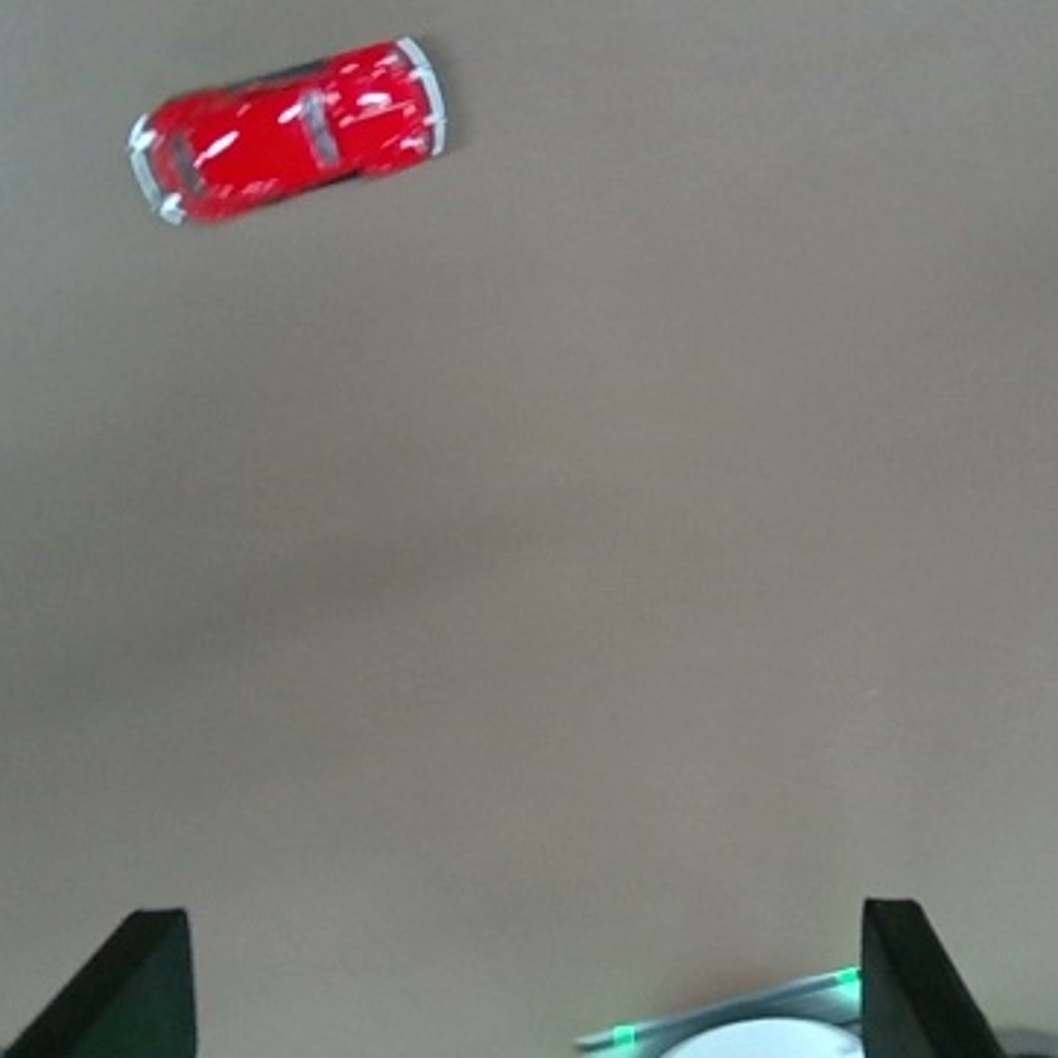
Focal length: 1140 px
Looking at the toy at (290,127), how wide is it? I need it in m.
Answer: The width of the toy at (290,127) is 0.043 meters.
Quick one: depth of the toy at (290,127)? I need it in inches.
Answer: The depth of the toy at (290,127) is 16.3 inches.
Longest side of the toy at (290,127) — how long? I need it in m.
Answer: The longest side of the toy at (290,127) is approximately 0.126 meters.
